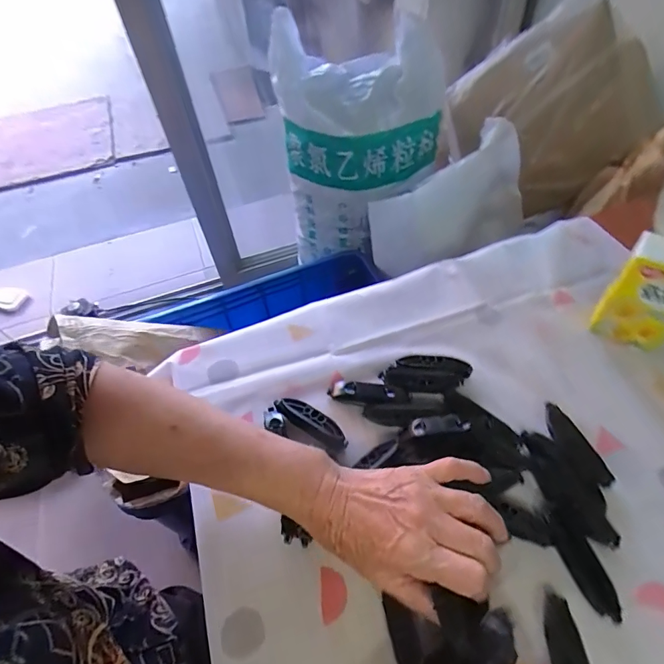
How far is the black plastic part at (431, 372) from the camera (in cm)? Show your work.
Edges: (382, 372), (469, 376)
Actual size ≈ 8.9 cm
Size in pixels = √((469 - 382)² + (376 - 372)²) = 87 px
Focal length ≈ 420 px
Distance from the camera = focal length · actual size / size in pixels = 420 · 8.9 / 87 = 43.0 cm
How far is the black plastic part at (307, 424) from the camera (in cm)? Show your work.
Edges: (277, 400), (343, 451)
Actual size ≈ 8.1 cm
Size in pixels = √((343 - 277)² + (451 - 400)²) = 83 px
Distance from the camera = focal length · actual size / size in pixels = 420 · 8.1 / 83 = 41.0 cm
